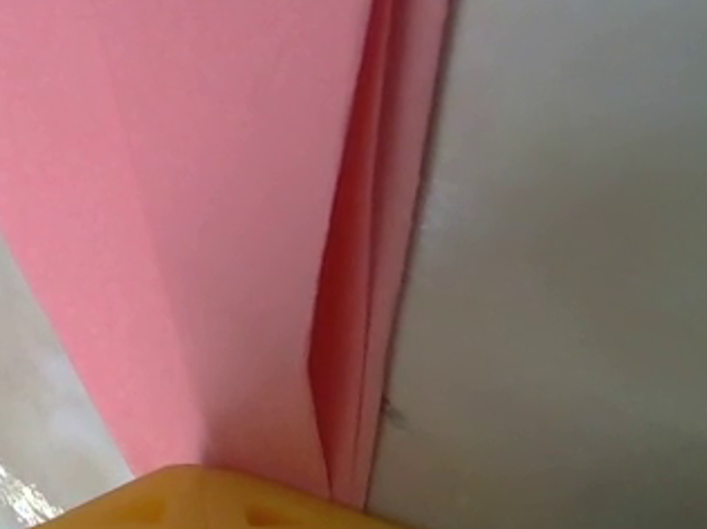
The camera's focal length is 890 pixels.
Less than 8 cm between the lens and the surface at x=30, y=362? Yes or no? no
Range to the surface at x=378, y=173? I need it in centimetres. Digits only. 6.5
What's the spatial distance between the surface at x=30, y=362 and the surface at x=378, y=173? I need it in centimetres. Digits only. 5.9
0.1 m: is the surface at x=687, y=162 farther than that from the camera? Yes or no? no
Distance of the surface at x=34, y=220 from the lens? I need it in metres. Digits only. 0.088
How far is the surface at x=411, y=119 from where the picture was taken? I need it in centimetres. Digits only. 6.2
